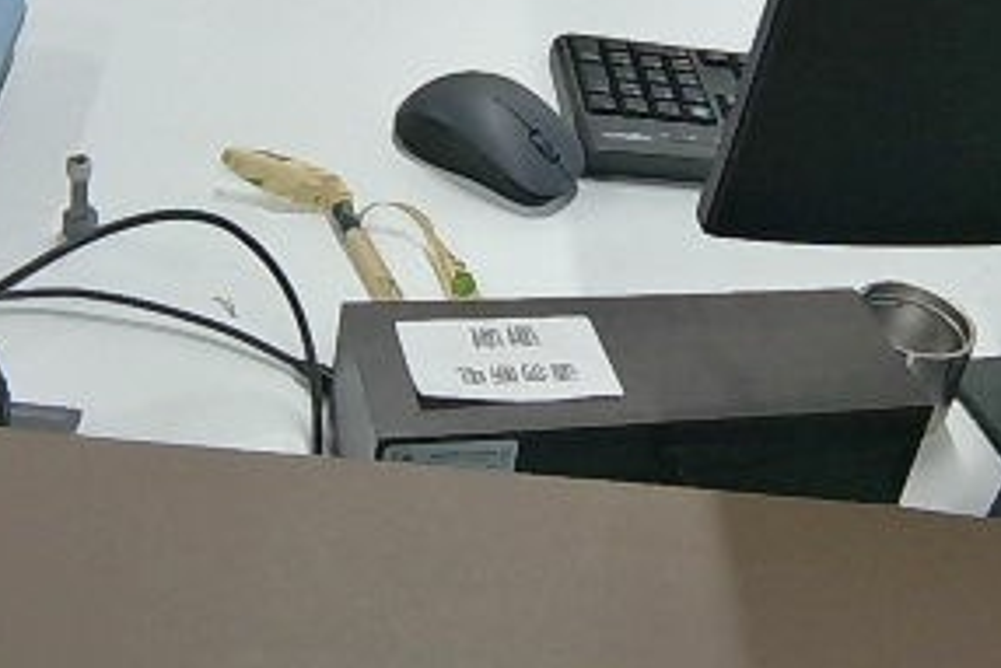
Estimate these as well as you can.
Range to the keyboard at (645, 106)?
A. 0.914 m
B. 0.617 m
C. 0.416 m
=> A
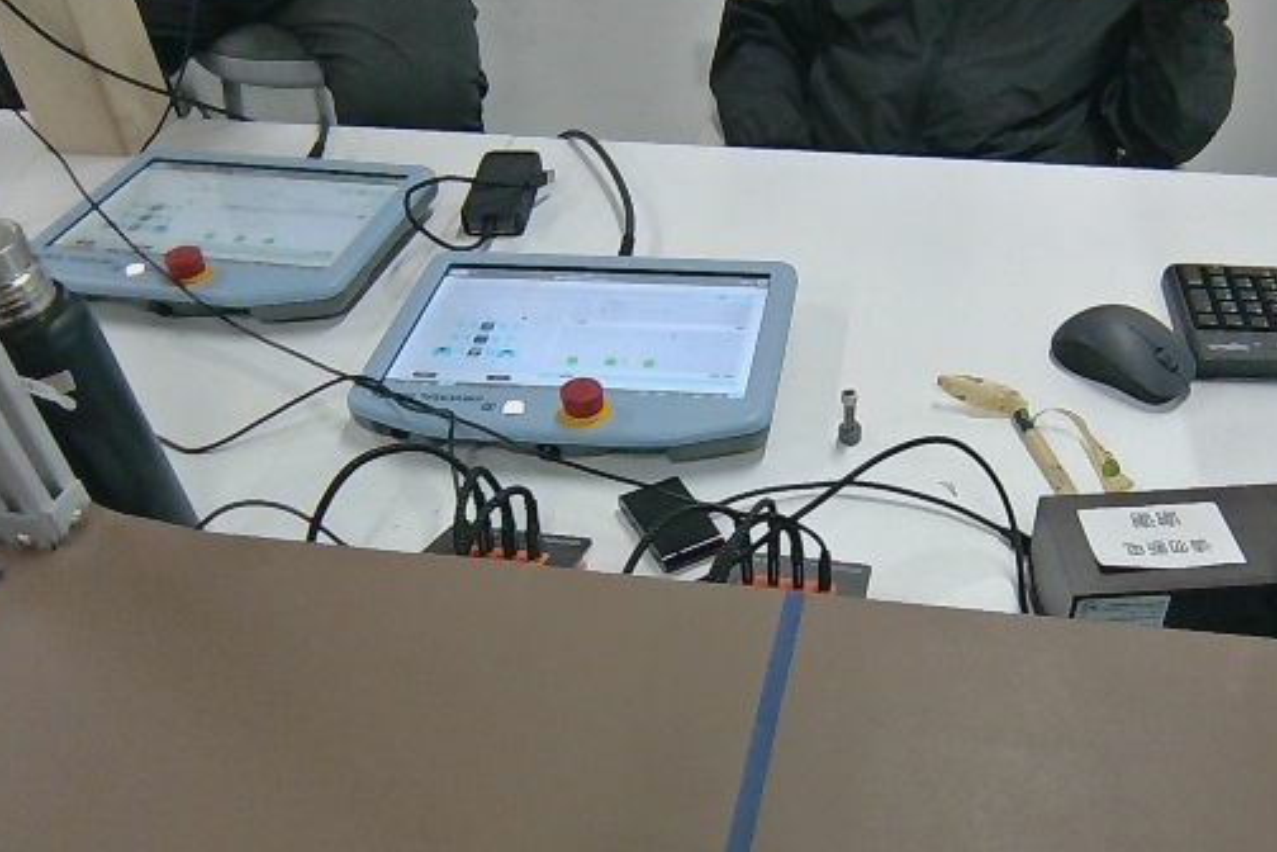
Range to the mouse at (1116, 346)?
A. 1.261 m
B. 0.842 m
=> B
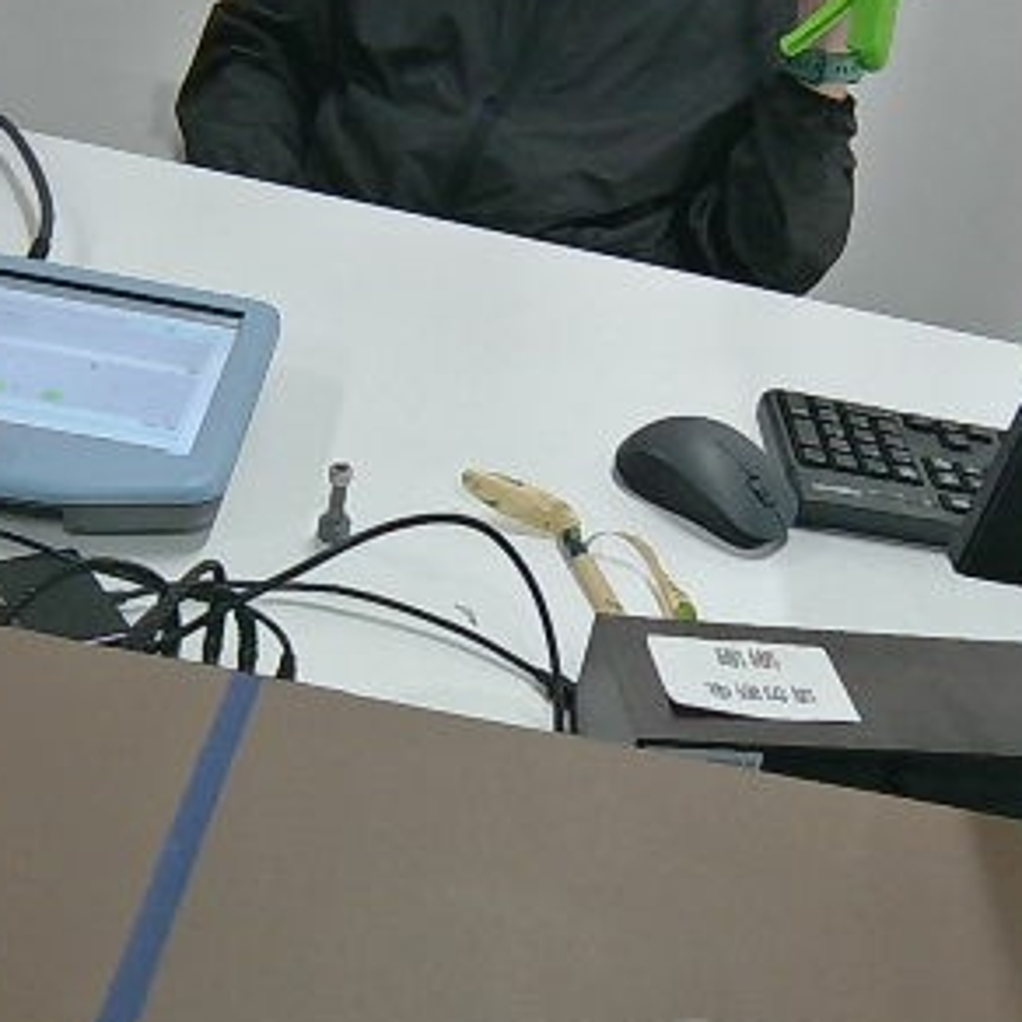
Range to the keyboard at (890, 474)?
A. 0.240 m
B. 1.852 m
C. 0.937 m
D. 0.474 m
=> C
